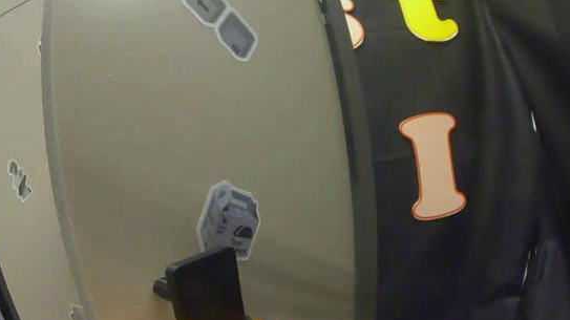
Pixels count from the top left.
The 3D distance between the spot at pixel <487, 268> and the spot at pixel <461, 91> comes to 23.0 in.
Looking through the camera, the spot at pixel <381, 293> is about 34.3 in away.
The range from the camera to the spot at pixel <381, 312> is 34.3 in.
Taking depth into account, the spot at pixel <381, 312> and the spot at pixel <381, 293> are 2.9 in apart.
The camera is separated from the spot at pixel <446, 125> by 34.1 in.
The depth of the spot at pixel <487, 268> is 32.9 in.
Measured in 3D, the distance from the spot at pixel <503, 247> to the spot at pixel <446, 125> is 17.1 in.
